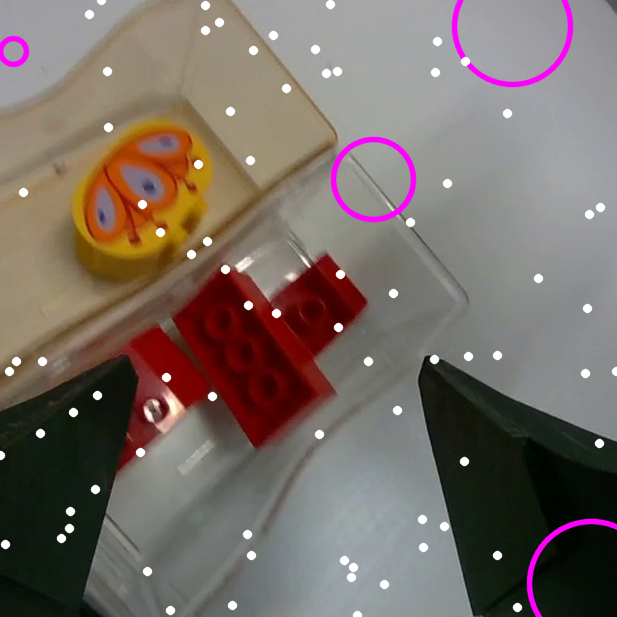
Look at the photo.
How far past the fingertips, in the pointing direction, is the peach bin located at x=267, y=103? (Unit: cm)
17.1 cm

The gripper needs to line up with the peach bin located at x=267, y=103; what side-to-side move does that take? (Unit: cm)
Left by 0.8 cm

